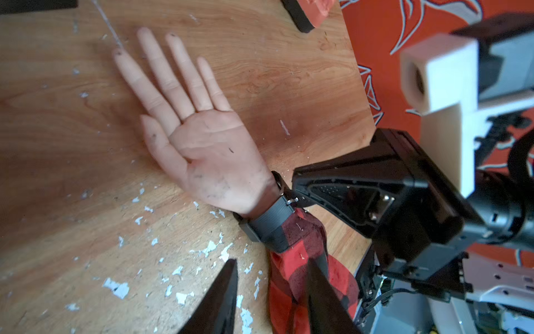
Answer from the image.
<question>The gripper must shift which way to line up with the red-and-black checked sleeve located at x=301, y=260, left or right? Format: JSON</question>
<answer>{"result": "right"}</answer>
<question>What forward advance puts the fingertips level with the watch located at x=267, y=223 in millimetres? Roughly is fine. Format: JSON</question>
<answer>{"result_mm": 76}</answer>
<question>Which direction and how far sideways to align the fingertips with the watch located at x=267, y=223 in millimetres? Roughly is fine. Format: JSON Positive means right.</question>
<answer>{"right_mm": -2}</answer>
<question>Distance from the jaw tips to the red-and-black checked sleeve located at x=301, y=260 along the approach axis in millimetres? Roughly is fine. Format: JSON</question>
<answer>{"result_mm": 67}</answer>
